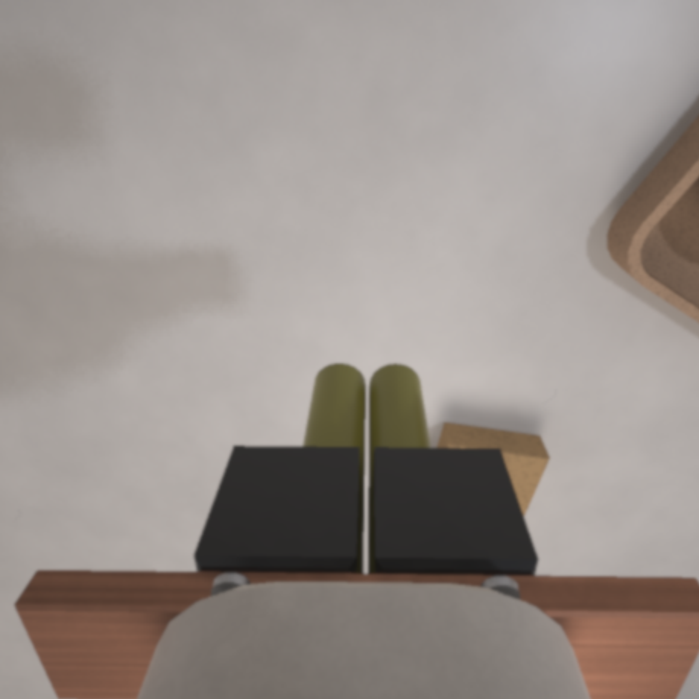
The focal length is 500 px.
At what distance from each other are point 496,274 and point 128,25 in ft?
0.701

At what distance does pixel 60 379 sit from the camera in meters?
0.322

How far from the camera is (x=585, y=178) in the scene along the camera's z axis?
9.62 inches

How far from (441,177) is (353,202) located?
46mm

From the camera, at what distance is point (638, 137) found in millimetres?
233

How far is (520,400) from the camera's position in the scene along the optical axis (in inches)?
12.40

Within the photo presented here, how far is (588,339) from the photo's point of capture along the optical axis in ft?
0.954

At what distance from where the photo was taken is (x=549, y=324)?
287 mm

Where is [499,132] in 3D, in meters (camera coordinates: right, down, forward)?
(0.073, -0.105, 0.236)

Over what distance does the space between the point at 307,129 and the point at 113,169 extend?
0.101m

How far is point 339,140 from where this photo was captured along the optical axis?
9.49 inches

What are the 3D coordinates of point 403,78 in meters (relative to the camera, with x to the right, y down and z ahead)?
(0.025, -0.126, 0.226)

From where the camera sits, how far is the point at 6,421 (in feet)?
1.118

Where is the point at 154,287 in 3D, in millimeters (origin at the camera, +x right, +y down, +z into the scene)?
(-110, -35, 286)

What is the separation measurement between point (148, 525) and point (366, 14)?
0.362 m

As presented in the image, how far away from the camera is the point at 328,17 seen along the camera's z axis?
215mm
